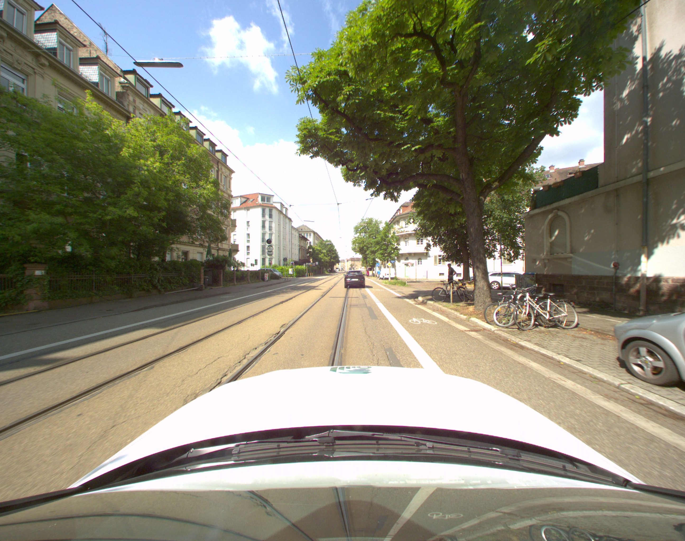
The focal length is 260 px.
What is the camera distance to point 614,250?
8.49 m

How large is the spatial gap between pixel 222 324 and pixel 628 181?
13.0 m

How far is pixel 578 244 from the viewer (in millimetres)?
9882

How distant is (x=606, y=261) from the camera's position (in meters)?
8.75

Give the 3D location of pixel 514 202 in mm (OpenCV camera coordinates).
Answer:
(13303, -5212, 20416)

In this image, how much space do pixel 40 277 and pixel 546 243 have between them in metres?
20.2

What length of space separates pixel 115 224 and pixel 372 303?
12.2 metres

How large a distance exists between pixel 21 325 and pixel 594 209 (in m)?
18.6

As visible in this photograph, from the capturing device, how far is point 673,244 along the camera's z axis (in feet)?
22.7

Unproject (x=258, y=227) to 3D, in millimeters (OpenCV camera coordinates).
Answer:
(-19239, -8871, 55486)

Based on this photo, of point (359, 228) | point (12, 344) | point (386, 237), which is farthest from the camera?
point (359, 228)

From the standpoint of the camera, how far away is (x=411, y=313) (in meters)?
9.22

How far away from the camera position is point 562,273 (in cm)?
1059

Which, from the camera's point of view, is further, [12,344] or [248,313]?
[248,313]

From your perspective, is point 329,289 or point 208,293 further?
point 329,289

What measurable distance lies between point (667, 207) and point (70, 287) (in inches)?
811

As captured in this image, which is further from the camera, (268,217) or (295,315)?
(268,217)

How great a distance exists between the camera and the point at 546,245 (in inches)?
449

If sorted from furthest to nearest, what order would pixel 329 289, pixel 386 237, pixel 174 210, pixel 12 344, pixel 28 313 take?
pixel 386 237 → pixel 329 289 → pixel 174 210 → pixel 28 313 → pixel 12 344

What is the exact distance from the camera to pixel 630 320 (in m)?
3.72

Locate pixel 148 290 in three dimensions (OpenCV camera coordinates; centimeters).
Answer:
(-1122, 122, 1444)

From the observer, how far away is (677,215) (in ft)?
22.5

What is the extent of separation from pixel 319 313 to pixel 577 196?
35.1ft
